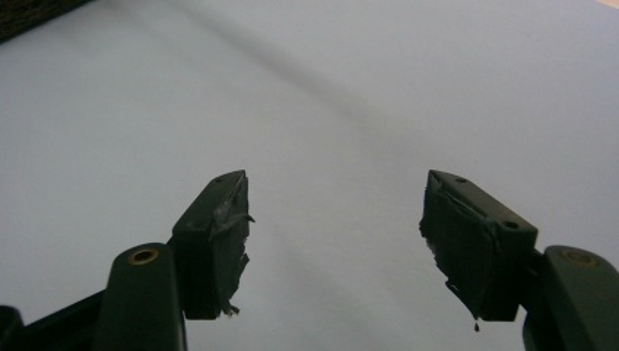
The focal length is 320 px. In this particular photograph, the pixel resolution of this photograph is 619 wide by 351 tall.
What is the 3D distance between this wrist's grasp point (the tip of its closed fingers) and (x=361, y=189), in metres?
0.092

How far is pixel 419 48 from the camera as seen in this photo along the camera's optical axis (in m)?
0.264

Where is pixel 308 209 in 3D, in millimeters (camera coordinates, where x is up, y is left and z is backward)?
(-21, 0, -194)

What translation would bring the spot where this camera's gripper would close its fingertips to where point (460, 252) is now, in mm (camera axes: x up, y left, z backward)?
(-13, -30, 32)

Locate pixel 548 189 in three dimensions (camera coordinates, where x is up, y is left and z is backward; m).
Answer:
(-0.009, -0.153, -0.201)

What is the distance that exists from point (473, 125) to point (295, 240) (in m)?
0.151

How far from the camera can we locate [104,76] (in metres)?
0.252

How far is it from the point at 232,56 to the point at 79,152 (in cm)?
13.4

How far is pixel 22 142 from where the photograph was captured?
8.70 inches

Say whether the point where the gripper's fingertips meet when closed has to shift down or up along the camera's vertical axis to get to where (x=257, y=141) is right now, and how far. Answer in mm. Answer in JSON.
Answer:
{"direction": "up", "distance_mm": 30}

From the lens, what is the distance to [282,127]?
0.738ft

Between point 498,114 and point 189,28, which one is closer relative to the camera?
point 498,114

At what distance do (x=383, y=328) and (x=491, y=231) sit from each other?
11.4cm

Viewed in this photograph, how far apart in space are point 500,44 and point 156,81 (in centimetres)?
28.5

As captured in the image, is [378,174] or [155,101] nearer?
[378,174]

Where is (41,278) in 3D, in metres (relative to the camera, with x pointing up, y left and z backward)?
(-0.057, 0.148, -0.175)

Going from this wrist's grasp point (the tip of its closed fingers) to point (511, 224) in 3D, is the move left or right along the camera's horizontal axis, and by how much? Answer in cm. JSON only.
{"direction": "right", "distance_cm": 3.6}

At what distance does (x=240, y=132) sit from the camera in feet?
0.733

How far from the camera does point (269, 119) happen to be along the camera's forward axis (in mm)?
229

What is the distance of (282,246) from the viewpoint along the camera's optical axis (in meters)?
0.183

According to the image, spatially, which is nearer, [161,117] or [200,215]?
[200,215]

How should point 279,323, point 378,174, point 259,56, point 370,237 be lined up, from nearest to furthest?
1. point 279,323
2. point 370,237
3. point 378,174
4. point 259,56

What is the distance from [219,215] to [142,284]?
22mm

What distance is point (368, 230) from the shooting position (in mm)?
188

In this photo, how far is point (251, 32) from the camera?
0.276 meters

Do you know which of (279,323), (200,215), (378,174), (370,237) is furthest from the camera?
(378,174)

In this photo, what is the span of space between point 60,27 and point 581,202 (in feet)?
1.406
